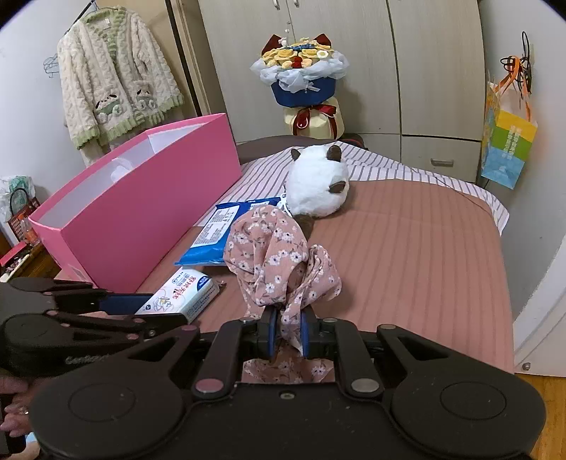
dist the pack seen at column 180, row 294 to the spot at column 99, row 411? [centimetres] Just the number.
17.9
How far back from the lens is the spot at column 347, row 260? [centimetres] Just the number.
24.0
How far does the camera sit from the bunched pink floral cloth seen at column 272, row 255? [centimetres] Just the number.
12.8
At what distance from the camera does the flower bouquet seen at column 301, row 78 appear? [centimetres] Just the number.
61.1
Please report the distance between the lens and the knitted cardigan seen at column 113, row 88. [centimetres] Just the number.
76.6
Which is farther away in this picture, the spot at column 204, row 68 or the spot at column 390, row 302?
spot at column 204, row 68
